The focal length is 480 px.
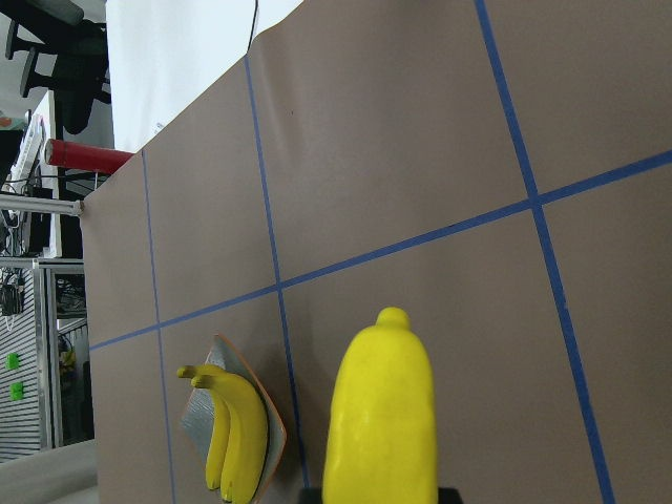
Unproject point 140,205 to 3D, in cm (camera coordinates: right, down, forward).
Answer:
(-44.2, -10.1, 109.1)

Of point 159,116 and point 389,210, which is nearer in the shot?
point 389,210

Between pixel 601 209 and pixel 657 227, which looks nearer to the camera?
pixel 657 227

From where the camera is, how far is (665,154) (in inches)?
15.66

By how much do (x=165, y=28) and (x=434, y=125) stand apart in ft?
3.305

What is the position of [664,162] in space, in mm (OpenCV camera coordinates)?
(271, -73, 398)

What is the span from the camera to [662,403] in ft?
1.294

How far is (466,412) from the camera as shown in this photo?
516 millimetres

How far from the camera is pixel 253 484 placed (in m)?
0.642

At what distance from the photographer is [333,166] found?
0.666 m

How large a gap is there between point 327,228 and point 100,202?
84.4cm

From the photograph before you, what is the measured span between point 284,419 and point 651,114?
59.4 centimetres

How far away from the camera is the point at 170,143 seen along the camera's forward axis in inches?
39.23

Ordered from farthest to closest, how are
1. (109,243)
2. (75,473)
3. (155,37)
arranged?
(75,473), (155,37), (109,243)

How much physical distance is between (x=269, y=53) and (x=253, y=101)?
0.261 feet

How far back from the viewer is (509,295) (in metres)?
0.487

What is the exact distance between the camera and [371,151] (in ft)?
2.033

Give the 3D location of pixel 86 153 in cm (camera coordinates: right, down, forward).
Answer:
(-62.2, -24.0, 120.4)

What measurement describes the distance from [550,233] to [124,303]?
982mm

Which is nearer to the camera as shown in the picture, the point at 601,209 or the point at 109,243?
the point at 601,209

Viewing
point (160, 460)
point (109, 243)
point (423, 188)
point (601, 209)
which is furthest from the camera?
point (109, 243)

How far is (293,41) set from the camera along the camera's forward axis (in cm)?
73.2

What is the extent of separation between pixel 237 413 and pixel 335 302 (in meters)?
0.196
